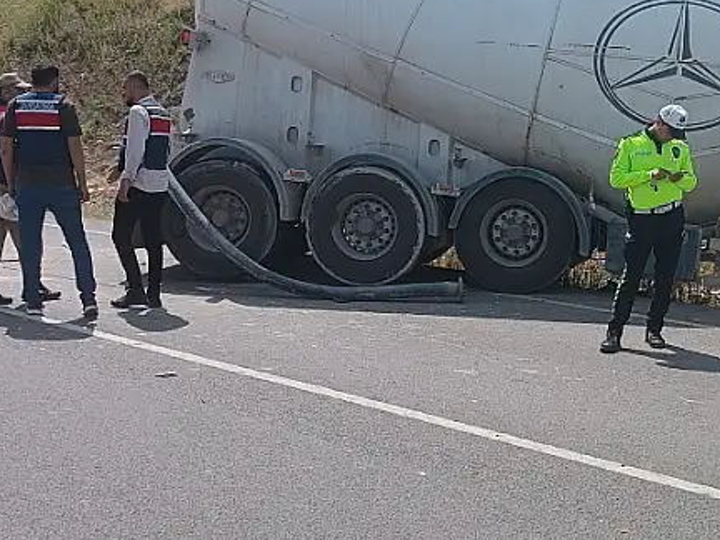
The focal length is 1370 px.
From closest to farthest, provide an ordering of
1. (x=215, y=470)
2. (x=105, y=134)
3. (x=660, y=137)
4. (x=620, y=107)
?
1. (x=215, y=470)
2. (x=660, y=137)
3. (x=620, y=107)
4. (x=105, y=134)

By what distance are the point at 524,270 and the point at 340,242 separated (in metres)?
1.60

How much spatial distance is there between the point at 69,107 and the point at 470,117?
10.9ft

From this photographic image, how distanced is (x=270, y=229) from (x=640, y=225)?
155 inches

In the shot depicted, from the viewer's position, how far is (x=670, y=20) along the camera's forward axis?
35.6 feet

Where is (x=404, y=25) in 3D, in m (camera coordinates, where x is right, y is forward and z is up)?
(0.38, 11.60, 2.07)

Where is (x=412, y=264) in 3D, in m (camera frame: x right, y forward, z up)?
(0.45, 11.66, 0.05)

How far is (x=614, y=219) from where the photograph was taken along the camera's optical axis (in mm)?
11225

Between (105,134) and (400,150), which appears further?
(105,134)

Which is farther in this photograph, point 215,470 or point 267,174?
point 267,174

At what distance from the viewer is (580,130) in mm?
11123

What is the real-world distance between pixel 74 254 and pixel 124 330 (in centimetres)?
78

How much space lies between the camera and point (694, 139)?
35.6 ft

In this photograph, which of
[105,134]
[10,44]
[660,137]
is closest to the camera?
[660,137]

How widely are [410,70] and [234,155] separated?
1.80 m

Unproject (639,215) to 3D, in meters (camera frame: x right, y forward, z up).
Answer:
(1.90, 9.23, 0.37)

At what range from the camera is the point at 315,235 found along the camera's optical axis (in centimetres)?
1190

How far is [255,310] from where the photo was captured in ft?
34.8

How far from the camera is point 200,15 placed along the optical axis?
500 inches

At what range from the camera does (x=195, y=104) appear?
501 inches

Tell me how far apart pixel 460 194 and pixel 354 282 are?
118 centimetres

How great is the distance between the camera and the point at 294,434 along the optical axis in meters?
6.72
